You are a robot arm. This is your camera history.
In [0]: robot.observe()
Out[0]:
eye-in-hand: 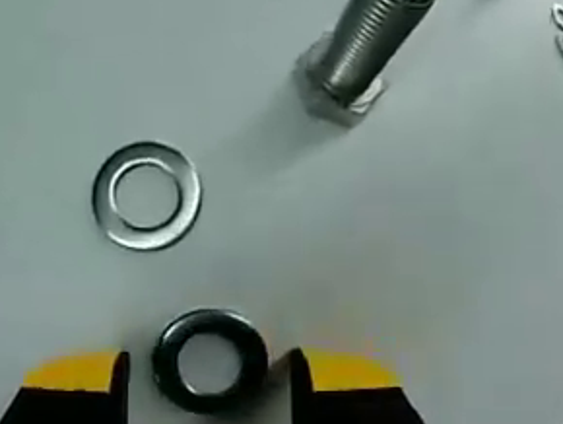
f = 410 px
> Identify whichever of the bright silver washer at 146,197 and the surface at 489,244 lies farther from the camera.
The surface at 489,244.
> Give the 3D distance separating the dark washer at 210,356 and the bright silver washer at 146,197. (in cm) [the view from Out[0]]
5.8 cm.
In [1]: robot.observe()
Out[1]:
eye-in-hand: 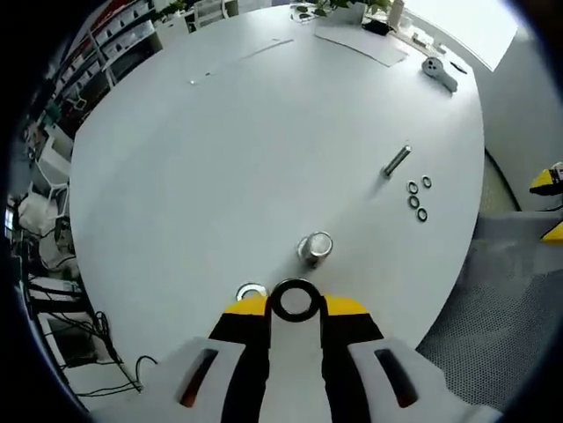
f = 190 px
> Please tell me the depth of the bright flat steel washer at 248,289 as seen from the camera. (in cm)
18.3 cm.
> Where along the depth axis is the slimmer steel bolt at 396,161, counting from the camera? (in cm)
19.1 cm.
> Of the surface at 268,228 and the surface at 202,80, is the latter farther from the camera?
Yep.
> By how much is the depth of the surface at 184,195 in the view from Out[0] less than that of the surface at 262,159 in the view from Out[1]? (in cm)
9.2 cm.
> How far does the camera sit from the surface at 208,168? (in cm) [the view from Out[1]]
22.3 cm.
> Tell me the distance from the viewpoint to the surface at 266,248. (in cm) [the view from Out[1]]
19.6 cm.
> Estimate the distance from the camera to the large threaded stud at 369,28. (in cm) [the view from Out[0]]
10.3 cm.
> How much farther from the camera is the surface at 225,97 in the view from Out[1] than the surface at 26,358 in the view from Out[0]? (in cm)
14.7 cm.
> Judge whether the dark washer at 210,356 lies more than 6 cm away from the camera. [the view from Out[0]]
Yep.
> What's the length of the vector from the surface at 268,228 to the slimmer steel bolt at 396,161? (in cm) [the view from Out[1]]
17.0 cm.
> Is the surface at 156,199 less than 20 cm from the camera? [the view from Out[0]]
Yep.
